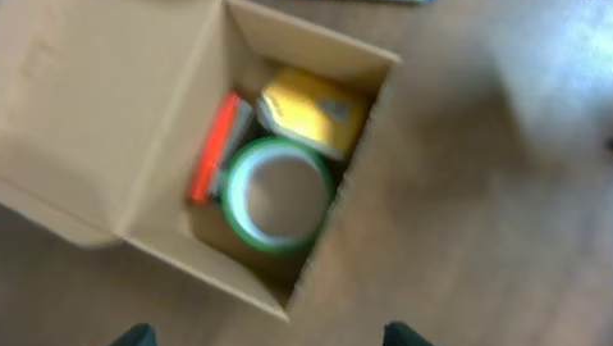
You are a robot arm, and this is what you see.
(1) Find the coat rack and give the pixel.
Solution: no coat rack visible
